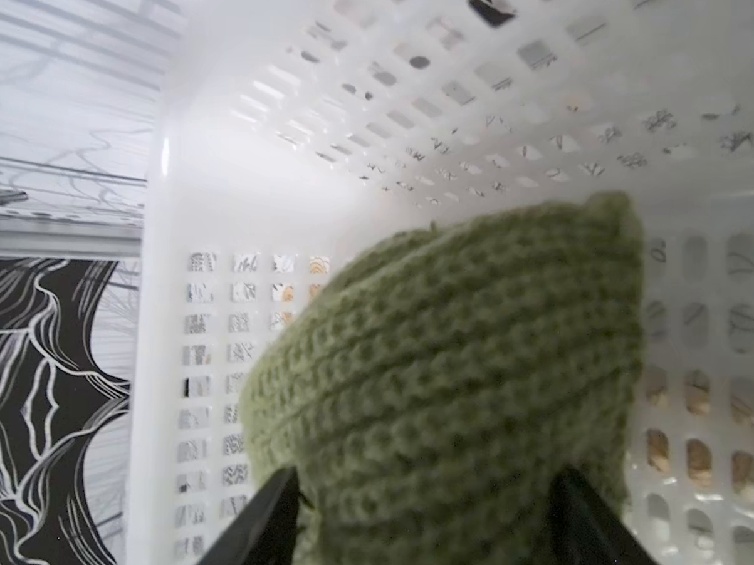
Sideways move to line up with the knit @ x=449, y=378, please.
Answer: 4 millimeters to the right, approximately.
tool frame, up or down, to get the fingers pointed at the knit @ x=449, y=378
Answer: Go up.
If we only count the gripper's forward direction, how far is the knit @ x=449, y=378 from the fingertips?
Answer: That'd be 5 millimeters.
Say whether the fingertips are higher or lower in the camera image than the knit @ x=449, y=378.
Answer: In the camera image, the fingertips appear lower than the knit @ x=449, y=378.
